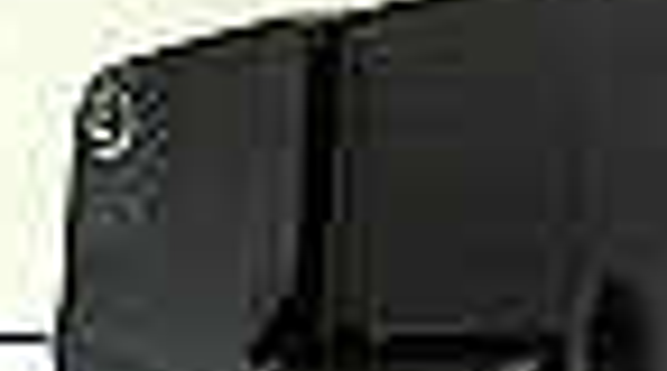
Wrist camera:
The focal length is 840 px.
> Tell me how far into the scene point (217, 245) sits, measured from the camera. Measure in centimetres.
Roughly 58.5 centimetres.
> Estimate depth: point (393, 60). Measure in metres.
0.580 metres from the camera.
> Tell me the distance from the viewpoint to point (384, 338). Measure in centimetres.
It's roughly 52.6 centimetres from the lens.
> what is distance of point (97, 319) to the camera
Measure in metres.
The depth is 0.643 metres.
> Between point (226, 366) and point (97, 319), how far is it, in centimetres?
That's roughly 13.5 centimetres.
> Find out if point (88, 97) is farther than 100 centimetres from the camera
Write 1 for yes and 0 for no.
0
